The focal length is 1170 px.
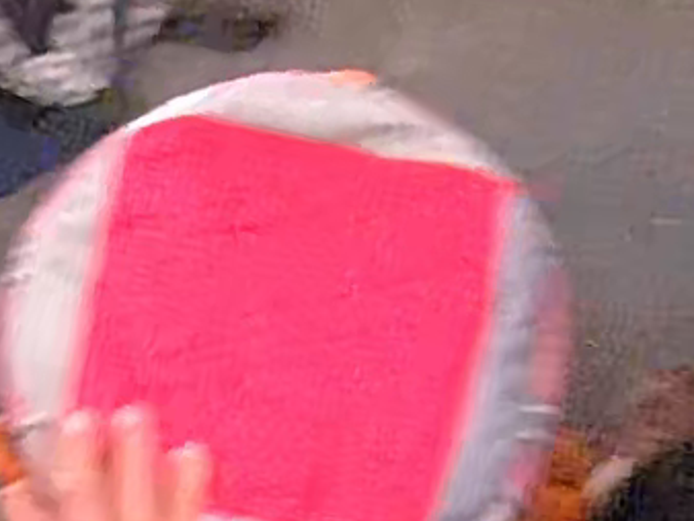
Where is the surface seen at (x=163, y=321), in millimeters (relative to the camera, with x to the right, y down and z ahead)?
(-92, 30, 586)

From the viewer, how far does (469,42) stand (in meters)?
0.995

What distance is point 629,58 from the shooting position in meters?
0.980

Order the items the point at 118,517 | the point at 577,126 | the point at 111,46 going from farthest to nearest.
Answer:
the point at 577,126 → the point at 111,46 → the point at 118,517

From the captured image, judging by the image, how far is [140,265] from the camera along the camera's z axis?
1.935 feet

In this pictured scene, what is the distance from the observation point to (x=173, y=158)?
0.602 m

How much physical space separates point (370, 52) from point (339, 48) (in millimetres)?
27

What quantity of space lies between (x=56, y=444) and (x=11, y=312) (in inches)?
2.82

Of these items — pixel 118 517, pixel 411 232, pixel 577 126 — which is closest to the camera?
pixel 118 517

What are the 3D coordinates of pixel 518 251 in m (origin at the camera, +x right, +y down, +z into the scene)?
(0.086, -0.005, 0.591)

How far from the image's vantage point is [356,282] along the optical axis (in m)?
0.594

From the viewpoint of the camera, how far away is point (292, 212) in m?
0.603

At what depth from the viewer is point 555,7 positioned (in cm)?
100.6

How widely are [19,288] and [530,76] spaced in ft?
1.769

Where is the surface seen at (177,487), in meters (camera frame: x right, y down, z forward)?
(-0.081, 0.108, 0.555)

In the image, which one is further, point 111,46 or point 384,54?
point 384,54

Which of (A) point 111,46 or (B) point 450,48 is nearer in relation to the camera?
(A) point 111,46

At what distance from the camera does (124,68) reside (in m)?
0.882

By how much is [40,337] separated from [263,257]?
0.118 m

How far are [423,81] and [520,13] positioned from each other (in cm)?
10.9

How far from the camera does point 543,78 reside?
3.230 ft

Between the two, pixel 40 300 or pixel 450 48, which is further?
pixel 450 48

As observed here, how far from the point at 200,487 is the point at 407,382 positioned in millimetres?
113
